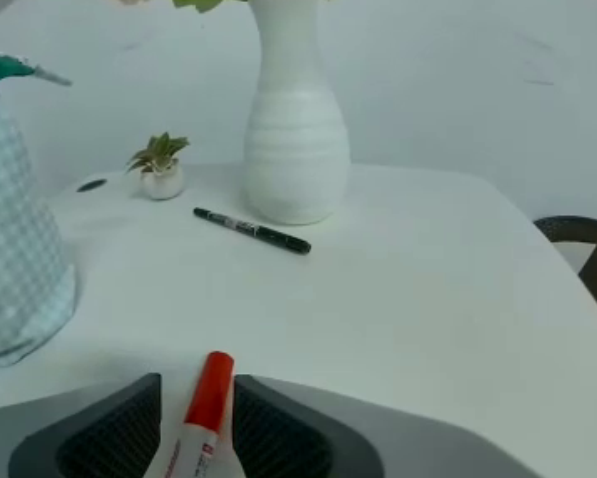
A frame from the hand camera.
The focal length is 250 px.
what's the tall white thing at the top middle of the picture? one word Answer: vase
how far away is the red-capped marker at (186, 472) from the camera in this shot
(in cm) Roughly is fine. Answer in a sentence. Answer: The camera is separated from the red-capped marker at (186, 472) by 7 cm.
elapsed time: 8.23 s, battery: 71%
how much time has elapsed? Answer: 8.23 seconds have elapsed.
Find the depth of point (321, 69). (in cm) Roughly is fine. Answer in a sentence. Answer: Point (321, 69) sits 20 cm from the camera.
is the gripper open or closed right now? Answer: partly open, around a marker
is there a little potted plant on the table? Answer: yes, there is
